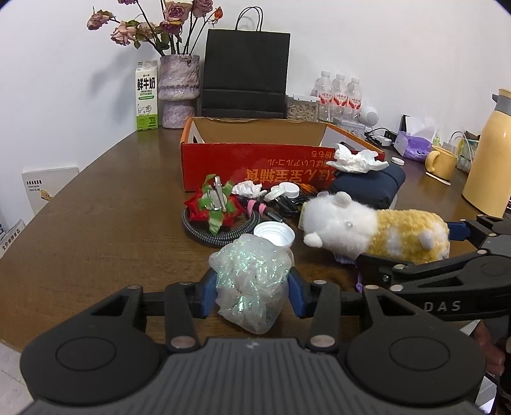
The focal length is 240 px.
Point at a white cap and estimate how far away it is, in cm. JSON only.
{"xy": [275, 233], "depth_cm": 23.9}
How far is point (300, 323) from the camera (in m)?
0.171
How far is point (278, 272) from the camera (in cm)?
13.8
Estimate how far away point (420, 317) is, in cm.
6.0
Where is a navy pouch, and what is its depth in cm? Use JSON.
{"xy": [367, 185], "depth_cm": 23.6}
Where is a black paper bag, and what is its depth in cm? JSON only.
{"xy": [246, 73], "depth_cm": 63.8}
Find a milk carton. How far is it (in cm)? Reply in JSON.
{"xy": [147, 96], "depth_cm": 64.6}
